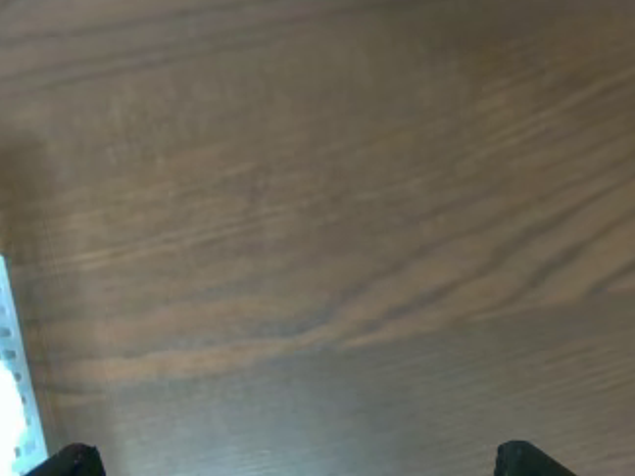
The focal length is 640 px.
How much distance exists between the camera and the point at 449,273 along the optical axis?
368 mm

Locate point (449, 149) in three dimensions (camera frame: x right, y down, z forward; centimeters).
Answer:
(7.7, -5.1, 37.7)

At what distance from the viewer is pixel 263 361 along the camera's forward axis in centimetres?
36.8

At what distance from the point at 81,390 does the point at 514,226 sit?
0.895 ft

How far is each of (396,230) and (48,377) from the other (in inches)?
8.96

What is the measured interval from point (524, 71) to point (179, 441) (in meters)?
0.296

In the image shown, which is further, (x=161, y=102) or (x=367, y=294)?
(x=161, y=102)

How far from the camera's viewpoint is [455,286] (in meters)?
0.366

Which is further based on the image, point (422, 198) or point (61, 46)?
point (61, 46)

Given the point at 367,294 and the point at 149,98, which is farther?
the point at 149,98

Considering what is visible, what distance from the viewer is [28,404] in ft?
1.198

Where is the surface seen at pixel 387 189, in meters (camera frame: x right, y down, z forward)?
(0.040, -0.028, 0.376)

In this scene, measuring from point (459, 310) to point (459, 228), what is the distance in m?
0.047

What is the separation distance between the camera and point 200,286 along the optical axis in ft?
1.235

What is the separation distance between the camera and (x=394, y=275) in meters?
0.370

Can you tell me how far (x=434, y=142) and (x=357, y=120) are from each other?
0.153ft

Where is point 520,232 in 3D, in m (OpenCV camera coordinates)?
(0.115, -0.003, 0.368)

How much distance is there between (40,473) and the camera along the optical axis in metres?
0.078

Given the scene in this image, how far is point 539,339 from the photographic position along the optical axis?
1.179 ft

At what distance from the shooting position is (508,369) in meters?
0.358

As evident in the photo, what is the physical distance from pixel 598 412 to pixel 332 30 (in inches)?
10.56
